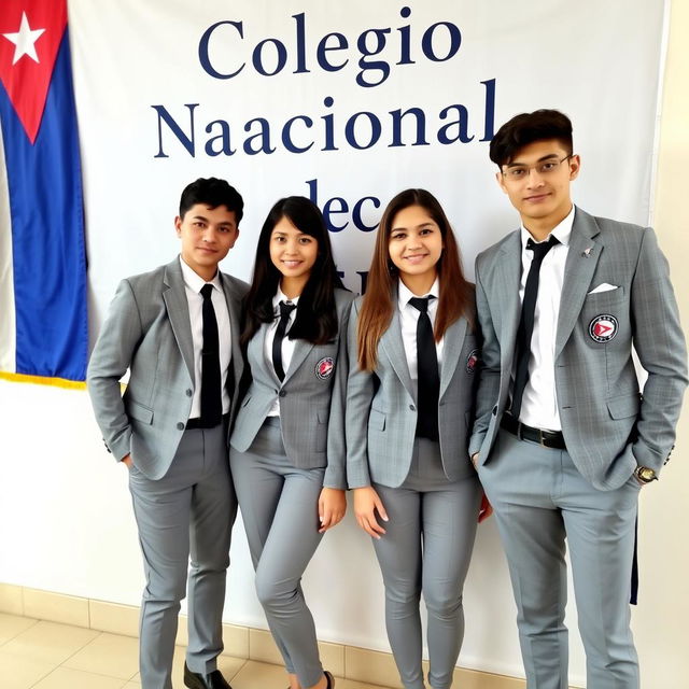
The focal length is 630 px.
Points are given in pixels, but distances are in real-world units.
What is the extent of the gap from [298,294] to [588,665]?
142 cm

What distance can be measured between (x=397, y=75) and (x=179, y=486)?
159cm

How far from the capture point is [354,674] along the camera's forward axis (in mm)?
2537

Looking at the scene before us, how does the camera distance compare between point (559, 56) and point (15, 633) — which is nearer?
point (559, 56)

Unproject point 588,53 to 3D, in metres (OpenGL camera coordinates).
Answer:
(0.77, 0.92, -1.98)

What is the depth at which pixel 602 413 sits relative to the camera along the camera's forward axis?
1692 millimetres

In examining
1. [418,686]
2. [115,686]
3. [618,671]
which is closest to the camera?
[618,671]

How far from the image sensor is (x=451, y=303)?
1931mm

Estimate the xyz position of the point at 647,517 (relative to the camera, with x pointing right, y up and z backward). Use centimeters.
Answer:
(103, -59, -214)

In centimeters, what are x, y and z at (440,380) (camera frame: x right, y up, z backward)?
(29, -11, -191)

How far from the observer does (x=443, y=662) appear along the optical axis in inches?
81.2

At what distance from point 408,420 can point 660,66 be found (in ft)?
4.37

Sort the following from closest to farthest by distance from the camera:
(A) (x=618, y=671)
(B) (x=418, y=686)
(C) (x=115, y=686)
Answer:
1. (A) (x=618, y=671)
2. (B) (x=418, y=686)
3. (C) (x=115, y=686)

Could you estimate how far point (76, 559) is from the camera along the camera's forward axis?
2854 mm

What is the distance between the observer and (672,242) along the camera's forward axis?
6.56 feet

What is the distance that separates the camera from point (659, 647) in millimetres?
2217

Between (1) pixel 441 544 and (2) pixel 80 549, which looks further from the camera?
(2) pixel 80 549

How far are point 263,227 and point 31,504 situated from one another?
5.82ft

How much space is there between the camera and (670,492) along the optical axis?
2.11m

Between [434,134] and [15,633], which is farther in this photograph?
[15,633]

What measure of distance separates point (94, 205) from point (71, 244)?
19 centimetres

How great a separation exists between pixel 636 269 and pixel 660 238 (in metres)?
0.45

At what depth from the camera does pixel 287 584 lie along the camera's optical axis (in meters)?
2.08
